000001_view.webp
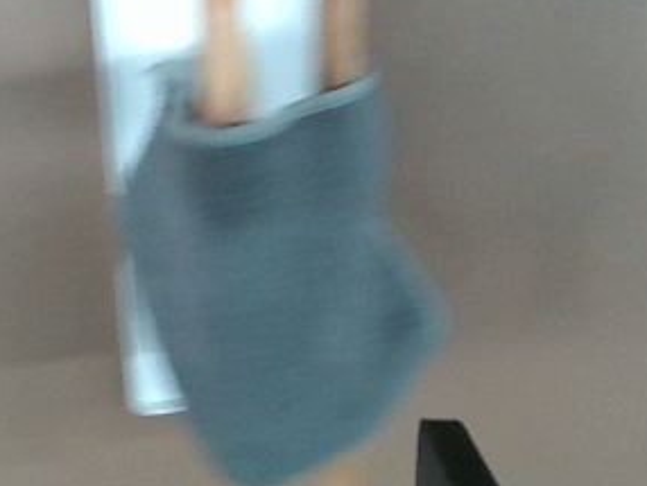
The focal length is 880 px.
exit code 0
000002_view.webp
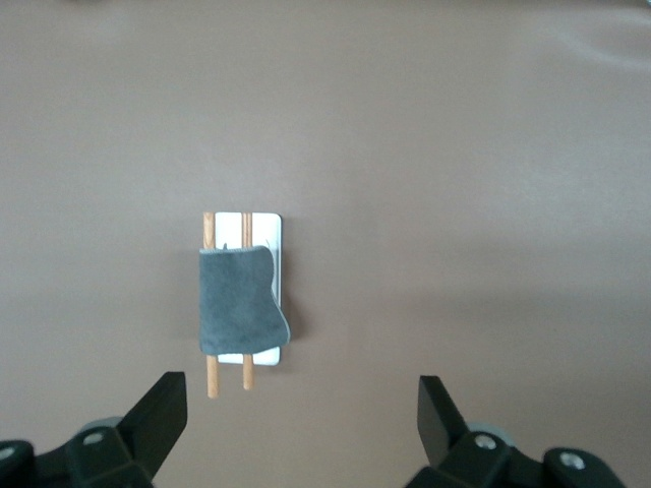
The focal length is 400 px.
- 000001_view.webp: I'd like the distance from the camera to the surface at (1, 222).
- 39.4 cm.
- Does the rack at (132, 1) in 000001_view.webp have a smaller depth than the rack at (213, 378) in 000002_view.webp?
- Yes.
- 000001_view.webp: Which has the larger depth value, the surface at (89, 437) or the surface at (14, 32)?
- The surface at (89, 437).
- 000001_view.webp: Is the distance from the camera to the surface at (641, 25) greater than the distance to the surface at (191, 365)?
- Yes.
